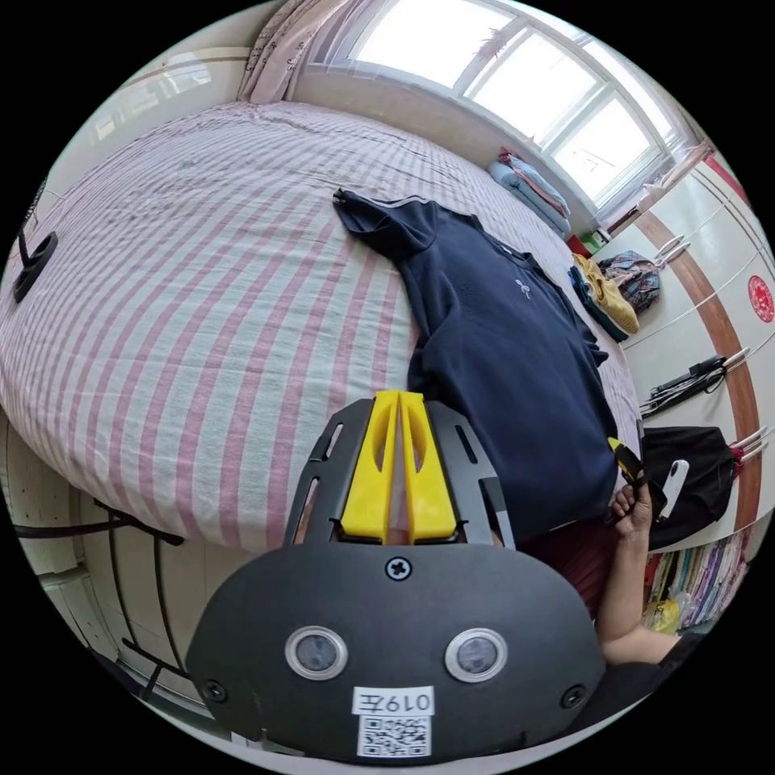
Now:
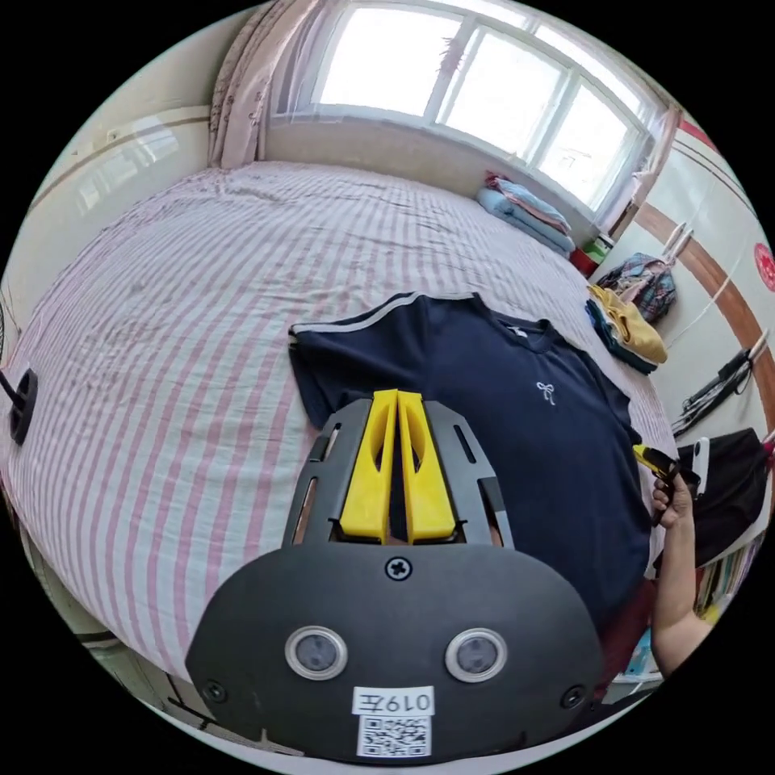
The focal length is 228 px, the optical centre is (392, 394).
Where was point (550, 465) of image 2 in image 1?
[526, 327]
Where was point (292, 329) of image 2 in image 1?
[339, 191]
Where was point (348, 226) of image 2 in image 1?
[375, 156]
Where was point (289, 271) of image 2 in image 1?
[329, 169]
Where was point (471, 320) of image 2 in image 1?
[468, 228]
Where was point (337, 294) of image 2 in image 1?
[368, 188]
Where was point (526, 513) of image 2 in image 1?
[508, 345]
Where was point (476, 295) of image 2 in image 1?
[475, 216]
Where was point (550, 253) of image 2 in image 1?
[546, 226]
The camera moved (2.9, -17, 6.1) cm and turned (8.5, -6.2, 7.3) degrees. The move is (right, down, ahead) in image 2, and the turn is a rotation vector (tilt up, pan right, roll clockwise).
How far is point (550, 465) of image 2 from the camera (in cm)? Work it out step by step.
Match in image 1: (526, 327)
Lens distortion: too large to triangulate
Depth by eye ≈ 23.1 cm
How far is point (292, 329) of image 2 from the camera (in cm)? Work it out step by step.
Match in image 1: (339, 191)
Lens distortion: too large to triangulate
Depth by eye ≈ 23.3 cm
